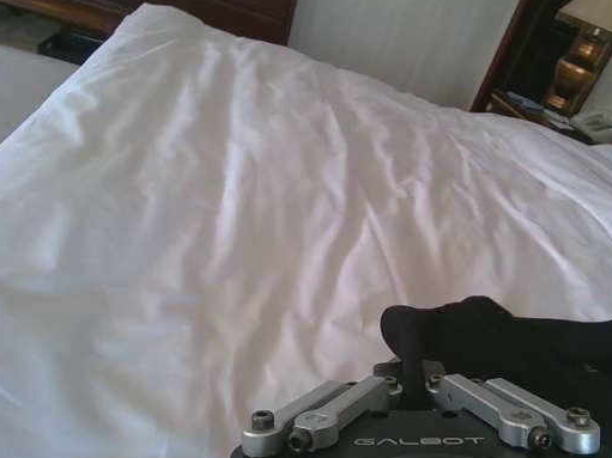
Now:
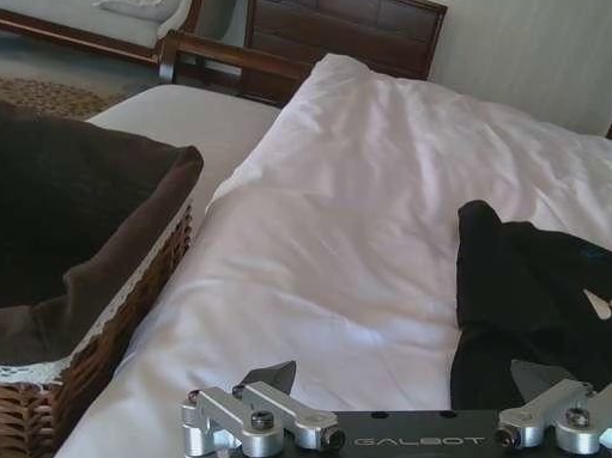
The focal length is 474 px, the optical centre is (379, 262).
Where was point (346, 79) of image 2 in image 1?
[161, 43]
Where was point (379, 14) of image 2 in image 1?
out of view
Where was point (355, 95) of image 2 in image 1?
[163, 70]
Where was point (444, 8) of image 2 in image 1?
out of view
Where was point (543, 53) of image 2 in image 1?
[414, 6]
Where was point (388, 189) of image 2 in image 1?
[162, 232]
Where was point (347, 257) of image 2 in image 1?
[37, 393]
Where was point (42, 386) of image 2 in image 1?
out of view
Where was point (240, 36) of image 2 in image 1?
out of view
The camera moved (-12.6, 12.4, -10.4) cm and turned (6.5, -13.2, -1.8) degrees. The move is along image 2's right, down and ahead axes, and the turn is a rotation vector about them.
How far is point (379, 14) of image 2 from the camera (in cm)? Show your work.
Same point in image 1: out of view, so can't triangulate
Estimated depth ≈ 268.8 cm
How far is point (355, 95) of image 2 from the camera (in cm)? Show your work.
Same point in image 1: (163, 70)
Lens distortion: small
Without the rotation = (163, 70) rotated by (-6.5, 13.2, 1.8) degrees = (294, 137)
Disparity in x = 294 − 355 = -61 px
Pixels from centre = 294 − 379 = -85 px
Depth = (focal length × move right − pixels from centre × move ahead) ÷ disparity = (474 × (-12.6) − (-85) × (-10.4)) ÷ (-61) = (-5972.4 − 884) ÷ (-61) = -6856.4 ÷ (-61) = 112.4 cm
